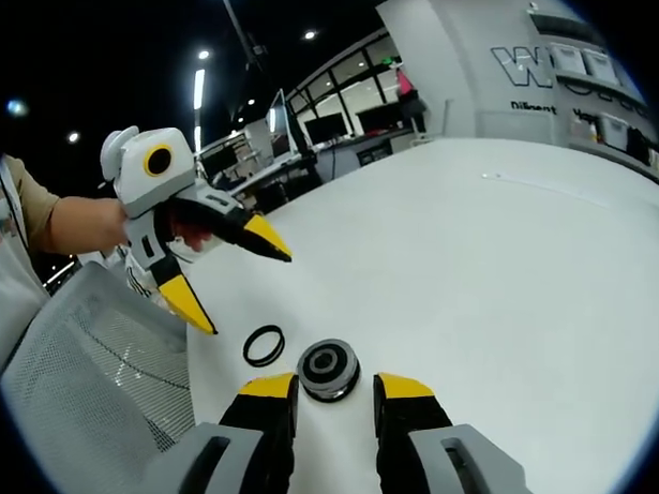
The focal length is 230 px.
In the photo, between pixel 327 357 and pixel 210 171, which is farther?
pixel 210 171

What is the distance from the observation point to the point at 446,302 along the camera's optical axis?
0.164 m

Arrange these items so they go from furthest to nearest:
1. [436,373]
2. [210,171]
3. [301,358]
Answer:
[210,171] > [301,358] > [436,373]

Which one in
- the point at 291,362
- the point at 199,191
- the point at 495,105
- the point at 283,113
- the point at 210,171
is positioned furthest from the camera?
the point at 210,171

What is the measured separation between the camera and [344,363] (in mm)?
130

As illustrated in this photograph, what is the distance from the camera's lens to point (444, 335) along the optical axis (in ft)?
0.457

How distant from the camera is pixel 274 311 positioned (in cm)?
23.1

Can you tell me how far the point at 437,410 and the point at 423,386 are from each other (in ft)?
0.058

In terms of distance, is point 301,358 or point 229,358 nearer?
point 301,358

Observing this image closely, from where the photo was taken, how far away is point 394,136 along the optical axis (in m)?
2.019

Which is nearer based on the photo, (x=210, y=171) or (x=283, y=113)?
(x=283, y=113)

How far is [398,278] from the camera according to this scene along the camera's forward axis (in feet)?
0.696

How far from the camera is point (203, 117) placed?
3145 mm

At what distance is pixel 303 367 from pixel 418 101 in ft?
8.089

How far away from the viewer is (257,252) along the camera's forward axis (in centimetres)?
19.3

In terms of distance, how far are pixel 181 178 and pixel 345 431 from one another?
0.230 meters

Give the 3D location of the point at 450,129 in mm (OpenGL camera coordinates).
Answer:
(1019, 1031, -1555)

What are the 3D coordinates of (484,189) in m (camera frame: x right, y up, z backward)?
(0.269, 0.106, -0.321)

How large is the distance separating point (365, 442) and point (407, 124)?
2.679 metres

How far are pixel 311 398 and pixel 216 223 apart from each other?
0.162m

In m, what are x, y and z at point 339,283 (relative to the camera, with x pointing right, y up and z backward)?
(0.010, -0.038, -0.237)

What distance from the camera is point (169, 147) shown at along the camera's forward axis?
5.55 inches

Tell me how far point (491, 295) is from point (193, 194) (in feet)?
0.904
